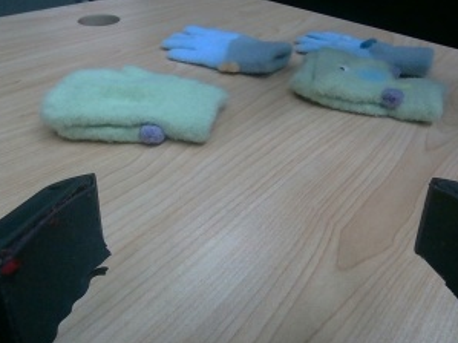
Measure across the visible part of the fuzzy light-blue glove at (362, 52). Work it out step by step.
True size ≈ 13.3 cm
Edges: (296, 42), (430, 64)
Size in pixels = √((430 − 296)² + (64 − 42)²) = 136 px
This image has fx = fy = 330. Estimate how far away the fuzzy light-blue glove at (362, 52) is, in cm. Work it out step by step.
Depth = focal length × true size / size in pixels = 330 × 13.3 / 136 = 32.3 cm
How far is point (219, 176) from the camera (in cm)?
19.3
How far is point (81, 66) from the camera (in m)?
0.301
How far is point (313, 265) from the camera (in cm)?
14.9
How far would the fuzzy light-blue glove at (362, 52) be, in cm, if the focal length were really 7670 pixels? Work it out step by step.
Depth = focal length × true size / size in pixels = 7670 × 13.3 / 136 = 750.1 cm
